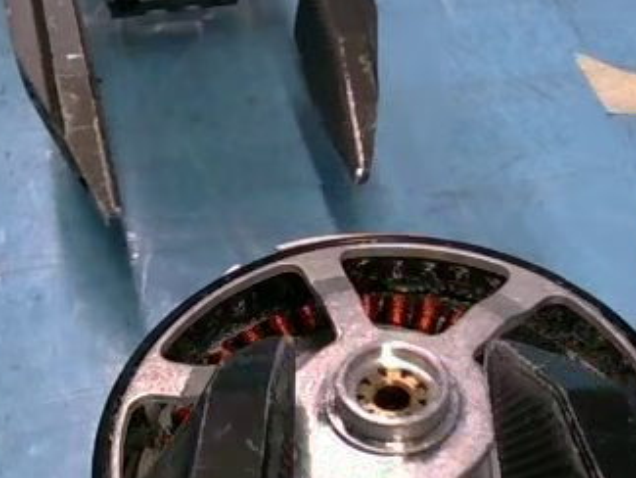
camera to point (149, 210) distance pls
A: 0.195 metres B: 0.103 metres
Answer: A: 0.195 metres
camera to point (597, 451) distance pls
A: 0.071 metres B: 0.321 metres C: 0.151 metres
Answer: A: 0.071 metres
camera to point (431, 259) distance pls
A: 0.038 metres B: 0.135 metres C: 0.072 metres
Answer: B: 0.135 metres
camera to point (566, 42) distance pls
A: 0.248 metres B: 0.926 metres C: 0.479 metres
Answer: A: 0.248 metres
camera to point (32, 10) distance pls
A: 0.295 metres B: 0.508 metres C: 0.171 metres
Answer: C: 0.171 metres
